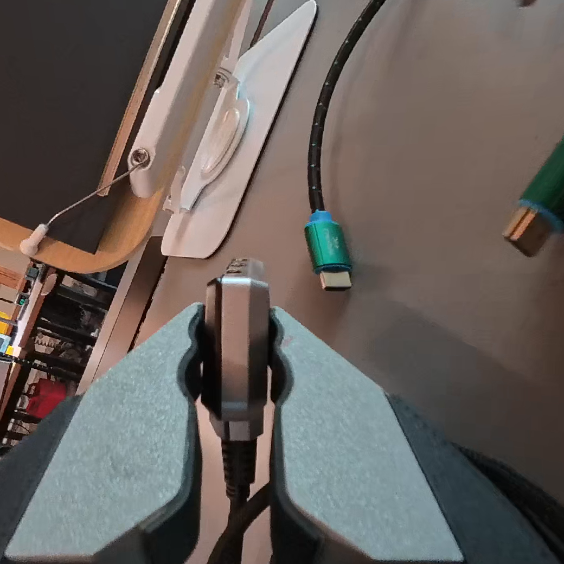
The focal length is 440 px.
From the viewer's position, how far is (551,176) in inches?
5.52

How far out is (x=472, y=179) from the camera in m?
0.188

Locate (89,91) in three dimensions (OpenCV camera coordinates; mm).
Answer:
(-120, -113, 276)

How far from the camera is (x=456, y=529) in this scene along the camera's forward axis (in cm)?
6.6

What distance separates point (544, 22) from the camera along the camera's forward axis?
0.196m

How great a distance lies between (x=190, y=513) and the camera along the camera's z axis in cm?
6.8

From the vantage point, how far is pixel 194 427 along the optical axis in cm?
8.1

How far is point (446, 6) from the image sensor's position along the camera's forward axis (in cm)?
25.2

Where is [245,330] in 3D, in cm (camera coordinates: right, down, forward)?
(-1.0, 1.3, 11.2)

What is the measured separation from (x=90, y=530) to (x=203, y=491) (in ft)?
0.654

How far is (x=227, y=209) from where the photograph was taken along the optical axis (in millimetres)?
372

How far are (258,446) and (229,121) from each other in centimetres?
31.6

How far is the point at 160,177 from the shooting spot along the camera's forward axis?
284 millimetres

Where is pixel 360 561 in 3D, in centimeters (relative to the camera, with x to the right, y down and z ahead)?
(1.1, 4.1, 5.9)
